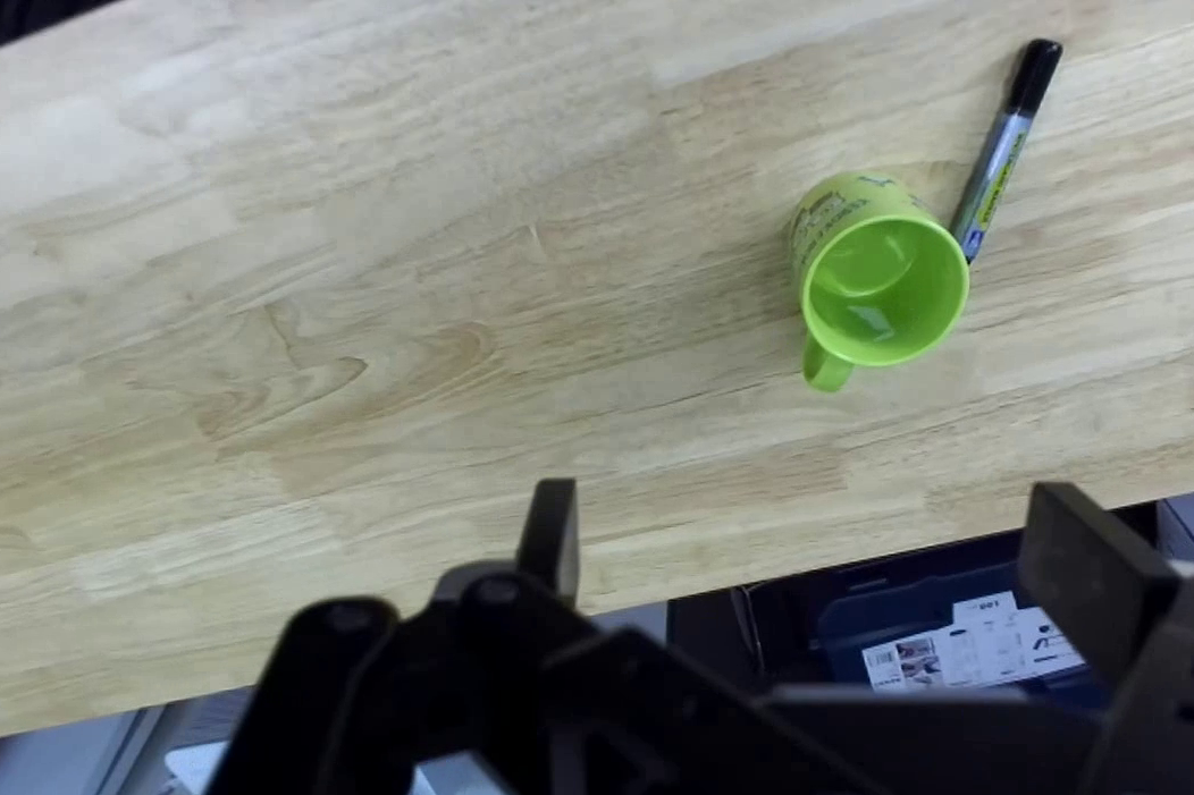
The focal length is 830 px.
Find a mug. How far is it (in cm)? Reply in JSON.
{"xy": [880, 268], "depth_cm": 51.7}
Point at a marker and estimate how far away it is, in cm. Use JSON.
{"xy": [1041, 52], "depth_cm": 45.1}
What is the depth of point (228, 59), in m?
0.485
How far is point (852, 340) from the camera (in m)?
0.469
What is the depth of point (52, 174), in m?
0.525
